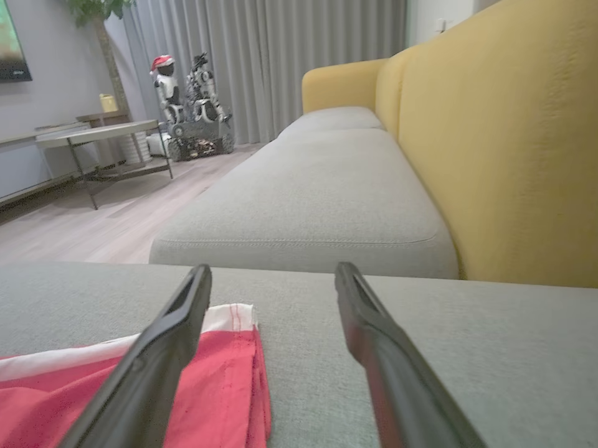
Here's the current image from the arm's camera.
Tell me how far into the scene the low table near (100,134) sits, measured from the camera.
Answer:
That's 182.2cm.
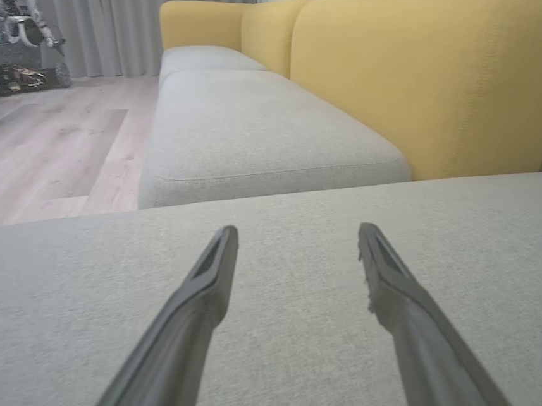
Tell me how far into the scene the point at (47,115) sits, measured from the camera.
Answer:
That's 202.6cm.
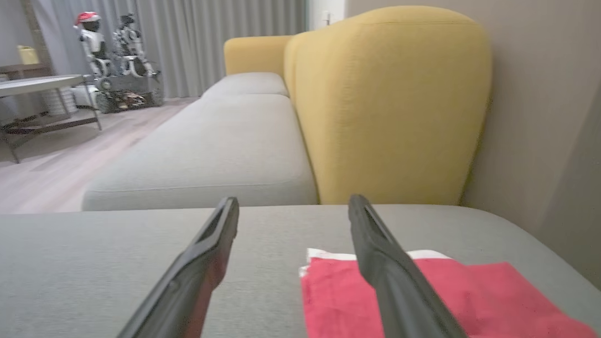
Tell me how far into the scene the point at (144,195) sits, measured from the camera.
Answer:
That's 59.7cm.
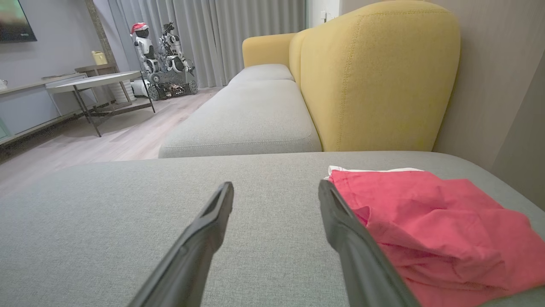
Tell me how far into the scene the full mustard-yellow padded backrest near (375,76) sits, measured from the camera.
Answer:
That's 52.6cm.
